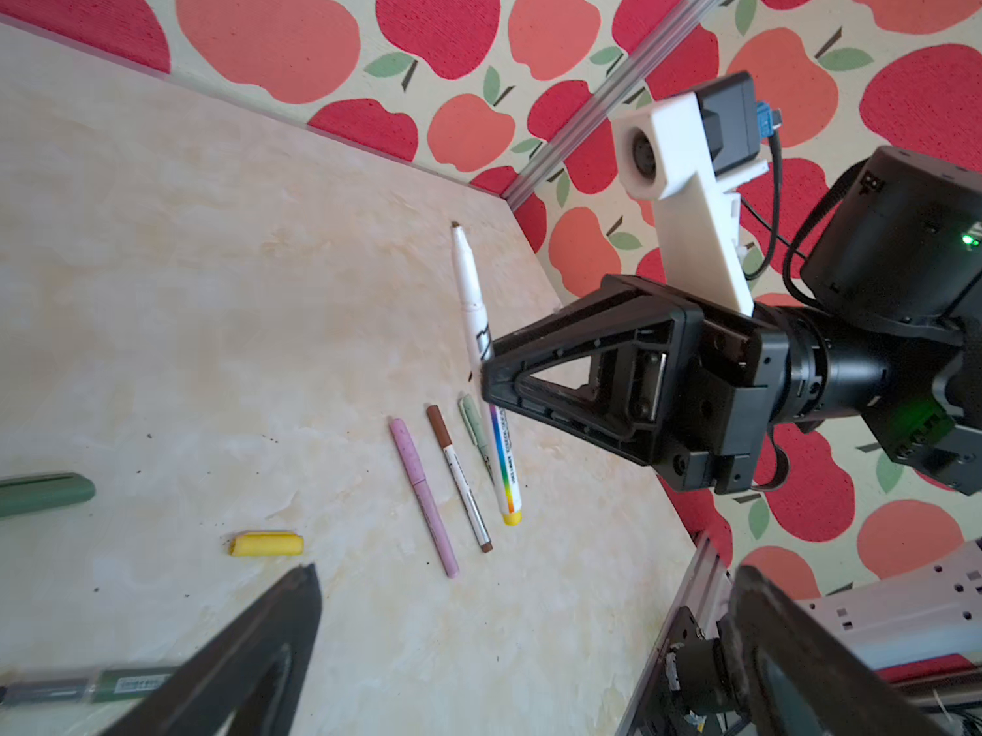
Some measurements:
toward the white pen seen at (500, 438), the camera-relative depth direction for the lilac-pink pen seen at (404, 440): closer
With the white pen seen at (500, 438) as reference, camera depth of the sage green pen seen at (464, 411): farther.
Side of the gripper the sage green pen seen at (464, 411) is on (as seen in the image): left
